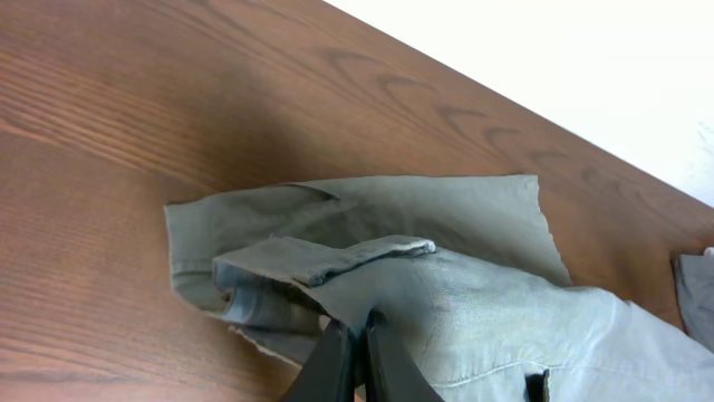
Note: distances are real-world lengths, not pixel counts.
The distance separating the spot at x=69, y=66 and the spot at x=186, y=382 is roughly 13.2 inches.
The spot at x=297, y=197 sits 16.6 inches from the camera.
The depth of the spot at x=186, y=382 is 12.7 inches.
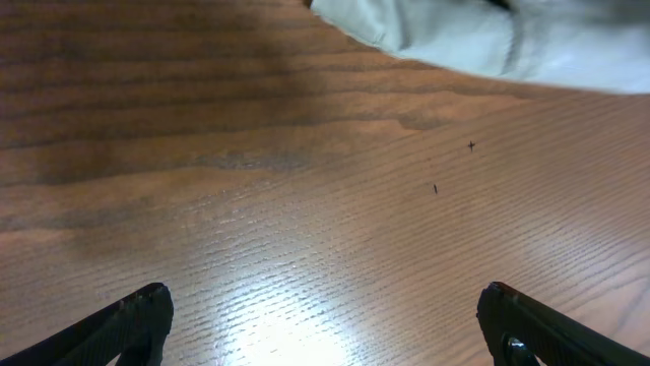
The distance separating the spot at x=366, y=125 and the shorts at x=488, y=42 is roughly 3.8 inches.
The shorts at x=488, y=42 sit 7.9 inches from the camera.
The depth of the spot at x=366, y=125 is 7.2 inches.
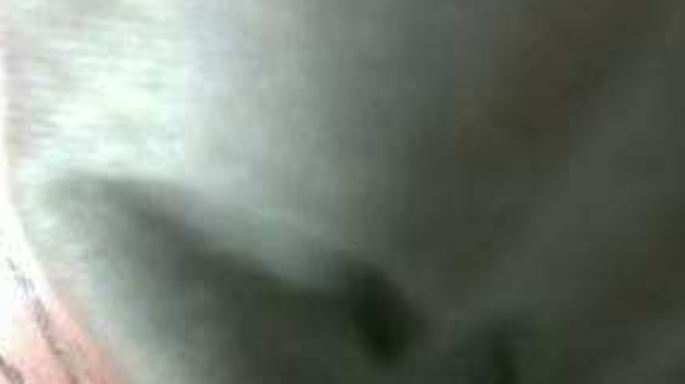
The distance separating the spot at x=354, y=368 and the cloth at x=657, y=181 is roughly 1.6 inches.
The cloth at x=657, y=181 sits 3.4 inches from the camera.
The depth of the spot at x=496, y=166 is 3.3 inches.
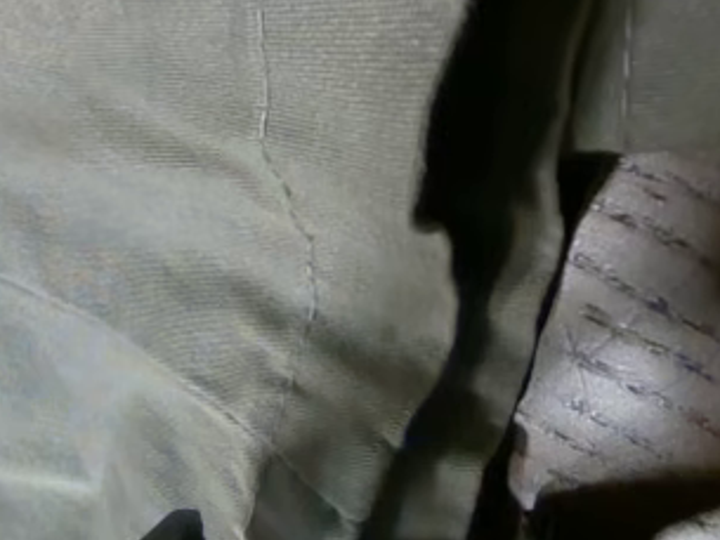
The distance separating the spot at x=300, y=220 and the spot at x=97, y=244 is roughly 1.5 inches.
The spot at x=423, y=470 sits 3.8 inches from the camera.
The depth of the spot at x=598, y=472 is 3.4 inches.
